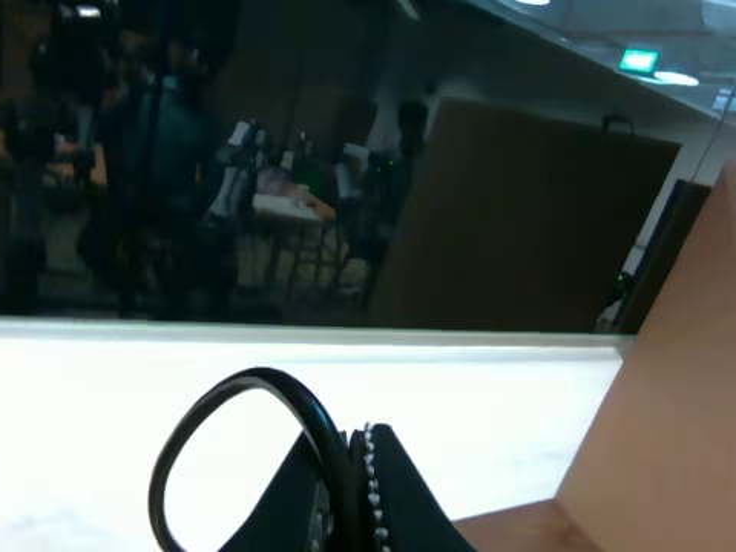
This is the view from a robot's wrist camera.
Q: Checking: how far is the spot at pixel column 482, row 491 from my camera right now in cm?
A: 95.9 cm.
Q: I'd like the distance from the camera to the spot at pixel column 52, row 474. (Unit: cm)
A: Approximately 53.0 cm.
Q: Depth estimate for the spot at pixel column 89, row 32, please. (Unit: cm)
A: It's about 43.9 cm away.
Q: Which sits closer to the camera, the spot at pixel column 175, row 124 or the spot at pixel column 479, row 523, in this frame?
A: The spot at pixel column 175, row 124 sits closer.
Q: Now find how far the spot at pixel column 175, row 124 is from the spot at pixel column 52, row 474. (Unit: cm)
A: Around 40.4 cm, point to point.
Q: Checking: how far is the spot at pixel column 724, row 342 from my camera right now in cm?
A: 85.4 cm from the camera.
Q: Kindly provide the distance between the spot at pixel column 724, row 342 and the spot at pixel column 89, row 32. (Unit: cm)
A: It's about 100.3 cm.
